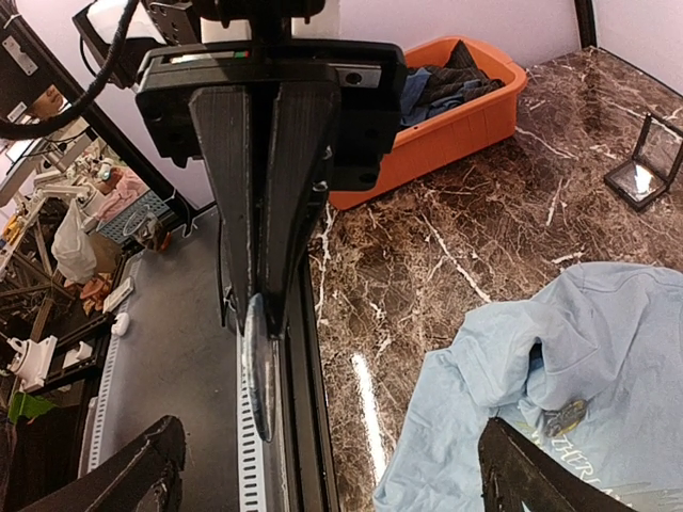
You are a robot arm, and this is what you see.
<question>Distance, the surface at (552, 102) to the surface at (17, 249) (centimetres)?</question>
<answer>373.7cm</answer>
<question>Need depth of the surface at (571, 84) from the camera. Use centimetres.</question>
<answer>51.2cm</answer>
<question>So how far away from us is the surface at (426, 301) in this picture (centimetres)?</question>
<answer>41.5cm</answer>
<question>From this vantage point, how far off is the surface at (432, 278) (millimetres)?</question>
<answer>429mm</answer>
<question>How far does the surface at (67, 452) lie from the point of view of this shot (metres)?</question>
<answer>0.550m</answer>
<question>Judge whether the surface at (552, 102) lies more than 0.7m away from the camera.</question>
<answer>no</answer>
